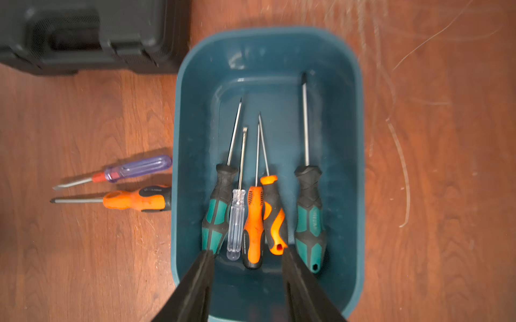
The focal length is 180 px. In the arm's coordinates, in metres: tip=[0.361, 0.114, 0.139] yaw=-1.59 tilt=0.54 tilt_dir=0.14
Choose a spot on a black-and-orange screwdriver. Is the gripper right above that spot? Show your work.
Black-and-orange screwdriver: at (275, 219)
Going straight down, the gripper lands at: (261, 214)
Offset right in the image: about 0.015 m
Offset up in the image: about -0.004 m
Image right, in the arm's axes = (cos(yaw), sin(yaw)) = (cos(-1.59), sin(-1.59)) = (-0.019, -1.000)
Image up, in the arm's axes = (-sin(yaw), cos(yaw)) = (1.000, -0.019)
Move = offset right * image right + offset up * image up = 0.015 * (-0.019, -1.000) + (-0.004) * (1.000, -0.019) = (-0.004, -0.015) m
Target = tip + move = (0.361, 0.114) + (-0.004, -0.015) = (0.357, 0.099) m
Length of the move = sqrt((-0.004)^2 + (-0.015)^2) = 0.016 m
Lined up (within 0.02 m)? 0.016 < 0.02, so yes
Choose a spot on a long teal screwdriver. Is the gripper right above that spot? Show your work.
Long teal screwdriver: at (310, 233)
Going straight down, the gripper lands at: (261, 214)
Offset right in the image: about 0.051 m
Offset up in the image: about -0.013 m
Image right, in the arm's axes = (cos(yaw), sin(yaw)) = (cos(-1.59), sin(-1.59)) = (-0.019, -1.000)
Image up, in the arm's axes = (-sin(yaw), cos(yaw)) = (1.000, -0.019)
Move = offset right * image right + offset up * image up = 0.051 * (-0.019, -1.000) + (-0.013) * (1.000, -0.019) = (-0.014, -0.051) m
Target = tip + move = (0.361, 0.114) + (-0.014, -0.051) = (0.347, 0.063) m
Length of the move = sqrt((-0.014)^2 + (-0.051)^2) = 0.053 m
Lined up (within 0.02 m)? 0.053 >= 0.02, so no
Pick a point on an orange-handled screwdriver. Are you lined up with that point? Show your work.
Orange-handled screwdriver: at (149, 199)
Going straight down, the gripper lands at: (261, 214)
Offset right in the image: about -0.128 m
Offset up in the image: about 0.014 m
Image right, in the arm's axes = (cos(yaw), sin(yaw)) = (cos(-1.59), sin(-1.59)) = (-0.019, -1.000)
Image up, in the arm's axes = (-sin(yaw), cos(yaw)) = (1.000, -0.019)
Move = offset right * image right + offset up * image up = -0.128 * (-0.019, -1.000) + 0.014 * (1.000, -0.019) = (0.016, 0.128) m
Target = tip + move = (0.361, 0.114) + (0.016, 0.128) = (0.377, 0.242) m
Length of the move = sqrt(0.016^2 + 0.128^2) = 0.129 m
Lined up (within 0.02 m)? 0.129 >= 0.02, so no
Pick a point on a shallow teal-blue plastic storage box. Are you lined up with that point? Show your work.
Shallow teal-blue plastic storage box: at (251, 64)
Going straight down, the gripper lands at: (261, 214)
Offset right in the image: about -0.011 m
Offset up in the image: about 0.156 m
Image right, in the arm's axes = (cos(yaw), sin(yaw)) = (cos(-1.59), sin(-1.59)) = (-0.019, -1.000)
Image up, in the arm's axes = (-sin(yaw), cos(yaw)) = (1.000, -0.019)
Move = offset right * image right + offset up * image up = -0.011 * (-0.019, -1.000) + 0.156 * (1.000, -0.019) = (0.156, 0.008) m
Target = tip + move = (0.361, 0.114) + (0.156, 0.008) = (0.517, 0.122) m
Length of the move = sqrt(0.156^2 + 0.008^2) = 0.156 m
Lined up (within 0.02 m)? 0.156 >= 0.02, so no
